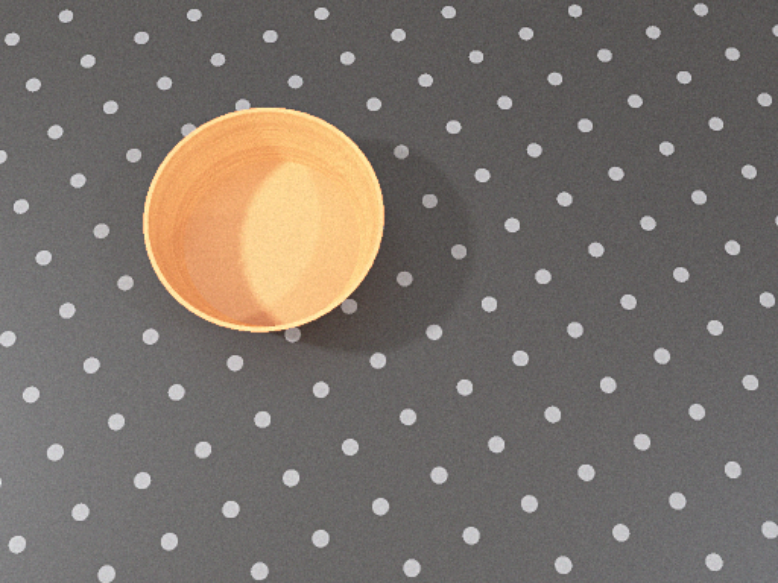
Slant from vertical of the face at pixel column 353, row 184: 16°
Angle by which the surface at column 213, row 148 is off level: 75°
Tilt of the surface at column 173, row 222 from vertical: 16°
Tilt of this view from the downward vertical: 17°
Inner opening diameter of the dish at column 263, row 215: 82 mm
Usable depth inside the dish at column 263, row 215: 27 mm
